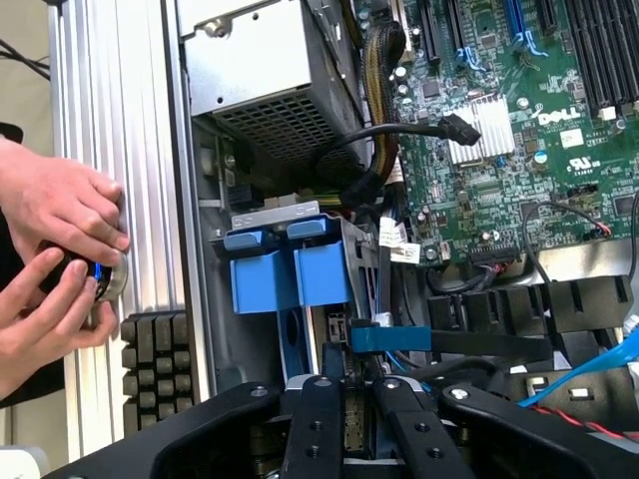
**Question:** depth of the disk at (336, 334)
In cm, please.
**Answer:** 17.6

**Question:** depth of the spot at pixel (339, 319)
In cm, please.
**Answer:** 17.6

**Question:** depth of the spot at pixel (606, 186)
In cm, please.
**Answer:** 26.3

**Question:** depth of the spot at pixel (461, 423)
In cm, please.
**Answer:** 9.6

**Question:** depth of the spot at pixel (319, 305)
In cm, please.
**Answer:** 17.7

**Question:** depth of the spot at pixel (607, 372)
In cm, please.
**Answer:** 18.8

**Question:** What's the depth to the spot at pixel (473, 107) in cm?
**Answer:** 28.4

**Question:** What is the direct line distance between the spot at pixel (483, 187) and the disk at (336, 334) in cm?
**Answer:** 17.6

